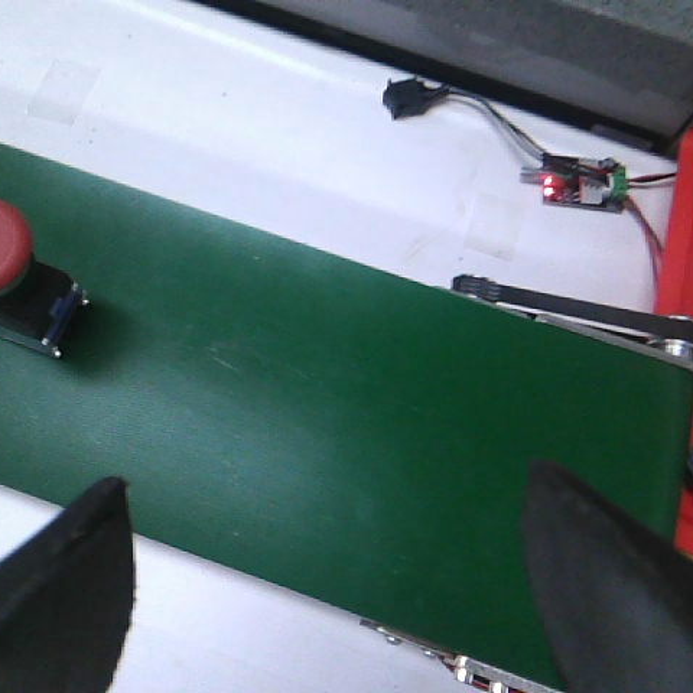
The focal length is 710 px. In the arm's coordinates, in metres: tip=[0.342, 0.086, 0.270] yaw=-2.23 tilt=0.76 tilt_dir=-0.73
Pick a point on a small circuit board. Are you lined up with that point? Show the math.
Small circuit board: pixel (589, 184)
Going straight down, the gripper lands at: (307, 587)
Gap right in the image ≈ 0.171 m
Gap up in the image ≈ 0.226 m
Image right, in the arm's axes = (cos(yaw), sin(yaw)) = (cos(-2.23), sin(-2.23)) = (-0.612, -0.790)
Image up, in the arm's axes = (-sin(yaw), cos(yaw)) = (0.790, -0.612)
Move = gap right × image right + gap up × image up = 0.171 × (-0.612, -0.790) + 0.226 × (0.790, -0.612) = (0.074, -0.273) m
Goal = tip + move = (0.342, 0.086) + (0.074, -0.273) = (0.416, -0.187) m
Distance to move = √(0.074² + (-0.273)²) = 0.283 m
Lined up (within 0.02 m)? 0.283 ≥ 0.02, so no
